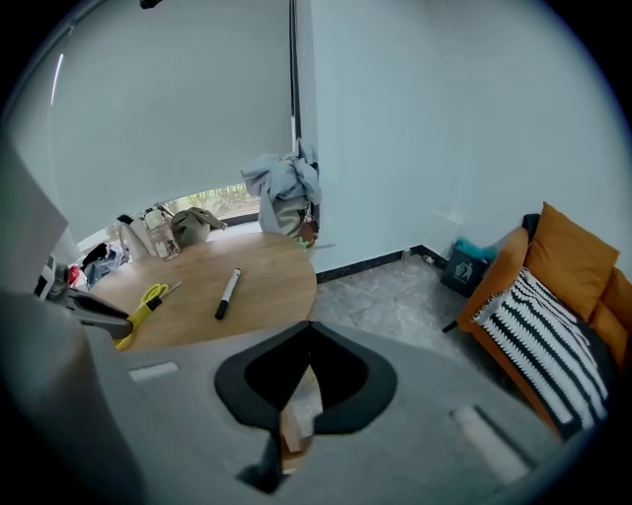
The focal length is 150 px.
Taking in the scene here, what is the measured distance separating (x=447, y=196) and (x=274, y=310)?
1302 millimetres

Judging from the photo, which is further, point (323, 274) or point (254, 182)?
point (323, 274)

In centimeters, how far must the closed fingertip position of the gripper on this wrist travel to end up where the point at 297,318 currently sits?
16.4

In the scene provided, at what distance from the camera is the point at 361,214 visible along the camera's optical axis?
0.788 metres

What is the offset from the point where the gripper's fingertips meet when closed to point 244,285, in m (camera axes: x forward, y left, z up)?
(0.218, 0.154, -0.034)

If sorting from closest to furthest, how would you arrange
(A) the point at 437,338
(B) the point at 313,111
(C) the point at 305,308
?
1. (C) the point at 305,308
2. (B) the point at 313,111
3. (A) the point at 437,338

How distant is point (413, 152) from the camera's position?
2.278 feet

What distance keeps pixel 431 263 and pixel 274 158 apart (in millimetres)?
1320

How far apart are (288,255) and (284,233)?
0.809 feet

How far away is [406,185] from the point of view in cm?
79.9

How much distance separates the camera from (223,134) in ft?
1.892

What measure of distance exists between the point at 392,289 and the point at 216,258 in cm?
94.1

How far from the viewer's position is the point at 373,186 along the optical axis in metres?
0.726

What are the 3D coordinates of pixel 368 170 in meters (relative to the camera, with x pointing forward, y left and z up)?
(0.669, -0.276, 0.390)

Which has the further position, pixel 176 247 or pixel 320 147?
pixel 320 147

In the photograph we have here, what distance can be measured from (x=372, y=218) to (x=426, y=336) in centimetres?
69.7

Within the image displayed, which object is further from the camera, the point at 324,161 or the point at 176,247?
the point at 324,161

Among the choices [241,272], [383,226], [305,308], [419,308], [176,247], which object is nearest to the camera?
[305,308]

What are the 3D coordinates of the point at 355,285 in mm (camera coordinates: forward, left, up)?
(908, -269, -236)

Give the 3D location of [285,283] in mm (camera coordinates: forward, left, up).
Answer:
(328, 62, -80)

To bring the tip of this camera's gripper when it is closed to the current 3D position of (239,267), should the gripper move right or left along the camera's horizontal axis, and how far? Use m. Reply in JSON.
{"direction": "left", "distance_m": 0.196}

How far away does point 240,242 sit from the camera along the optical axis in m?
0.514

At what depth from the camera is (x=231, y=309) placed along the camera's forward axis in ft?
0.875

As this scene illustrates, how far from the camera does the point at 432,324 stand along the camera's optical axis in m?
0.612

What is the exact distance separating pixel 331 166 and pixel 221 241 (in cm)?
55.2

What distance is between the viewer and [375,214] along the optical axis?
821mm

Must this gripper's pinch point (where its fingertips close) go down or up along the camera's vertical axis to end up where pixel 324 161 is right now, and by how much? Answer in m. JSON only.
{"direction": "up", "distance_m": 0.422}
